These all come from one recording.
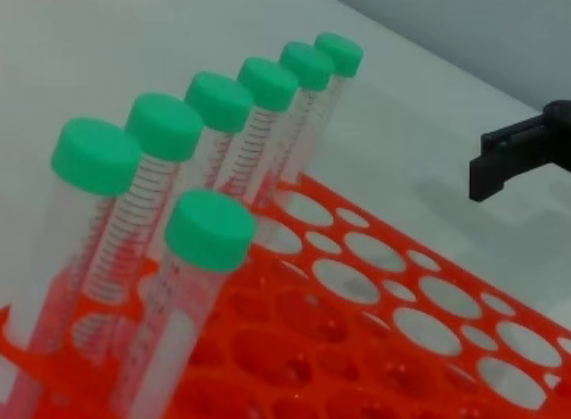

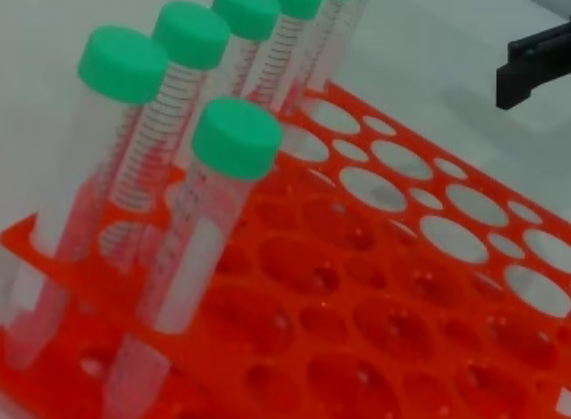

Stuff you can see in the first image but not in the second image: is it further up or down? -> up
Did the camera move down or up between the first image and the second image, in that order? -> down
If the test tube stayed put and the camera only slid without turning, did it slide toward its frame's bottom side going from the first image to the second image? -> yes
